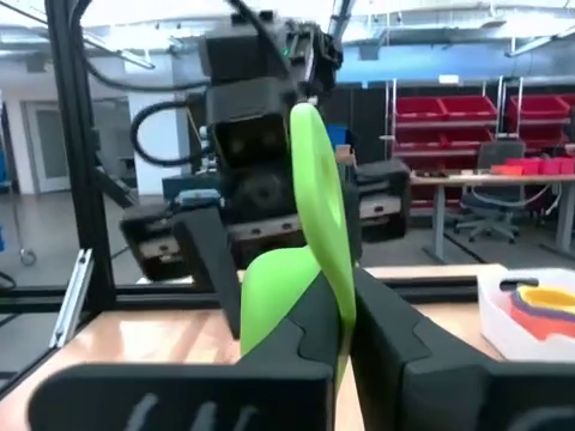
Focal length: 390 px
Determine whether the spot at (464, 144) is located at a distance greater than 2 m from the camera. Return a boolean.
true
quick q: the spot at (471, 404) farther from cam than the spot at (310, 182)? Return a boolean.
false
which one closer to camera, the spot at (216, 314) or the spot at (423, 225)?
Of the two, the spot at (216, 314) and the spot at (423, 225), the one nearest the camera is the spot at (216, 314).
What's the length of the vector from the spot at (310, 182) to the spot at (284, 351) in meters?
The spot at (284, 351) lies at a distance from the spot at (310, 182) of about 0.031 m.
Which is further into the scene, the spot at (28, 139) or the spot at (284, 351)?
From the camera's viewpoint, the farther of the spot at (28, 139) and the spot at (284, 351) is the spot at (28, 139).
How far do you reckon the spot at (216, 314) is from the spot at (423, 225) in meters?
The direct distance between the spot at (216, 314) and the spot at (423, 225) works out to 3.600 m.
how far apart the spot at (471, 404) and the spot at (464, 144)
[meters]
The spot at (471, 404) and the spot at (464, 144) are 3.911 m apart.
